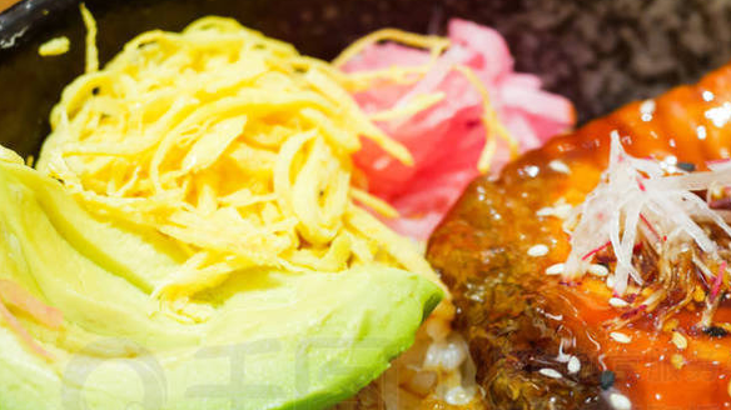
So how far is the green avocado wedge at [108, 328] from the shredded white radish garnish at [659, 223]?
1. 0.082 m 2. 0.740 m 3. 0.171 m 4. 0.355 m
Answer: 1.
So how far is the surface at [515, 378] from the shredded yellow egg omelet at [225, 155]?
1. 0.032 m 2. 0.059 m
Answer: 2.
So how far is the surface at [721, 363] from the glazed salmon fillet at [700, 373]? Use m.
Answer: 0.004 m.
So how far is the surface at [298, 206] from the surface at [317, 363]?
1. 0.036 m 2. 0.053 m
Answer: 1.
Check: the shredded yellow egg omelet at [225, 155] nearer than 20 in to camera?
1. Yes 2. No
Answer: 1.
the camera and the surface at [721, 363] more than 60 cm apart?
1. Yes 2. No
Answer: 2.
